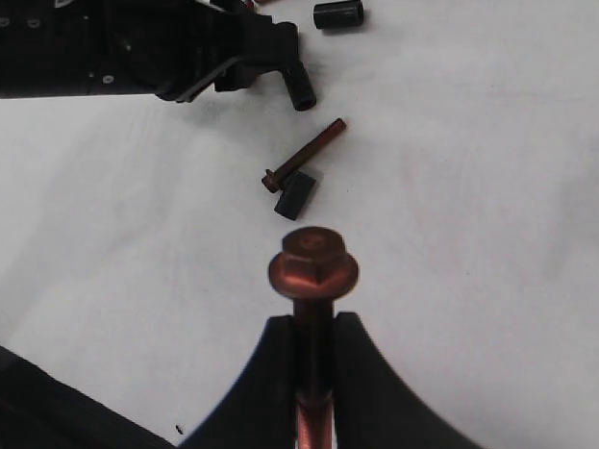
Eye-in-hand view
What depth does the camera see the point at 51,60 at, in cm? 21.4
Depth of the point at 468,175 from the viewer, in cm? 29.0
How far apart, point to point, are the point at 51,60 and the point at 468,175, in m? 0.233
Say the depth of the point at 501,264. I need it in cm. 28.0
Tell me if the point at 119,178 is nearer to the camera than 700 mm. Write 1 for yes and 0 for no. 1
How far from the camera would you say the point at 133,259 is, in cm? 38.8
